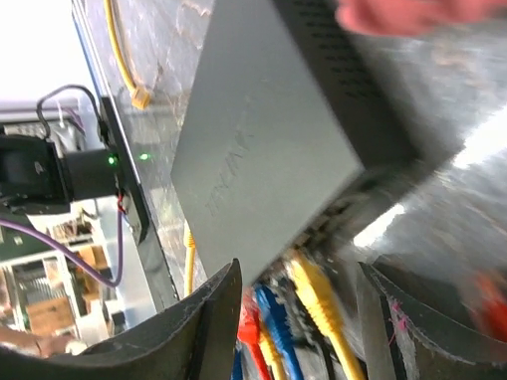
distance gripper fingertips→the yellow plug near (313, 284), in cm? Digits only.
1.5
